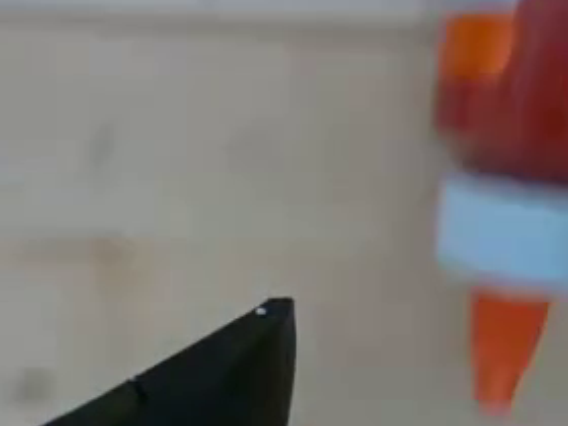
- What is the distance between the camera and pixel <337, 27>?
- Maybe 11.6 centimetres.
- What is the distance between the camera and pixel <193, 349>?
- Maybe 8.9 centimetres.
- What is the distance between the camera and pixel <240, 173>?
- Maybe 12.6 centimetres.
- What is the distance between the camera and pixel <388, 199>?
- Maybe 12.0 centimetres.
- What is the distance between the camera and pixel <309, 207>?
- Maybe 12.4 centimetres.
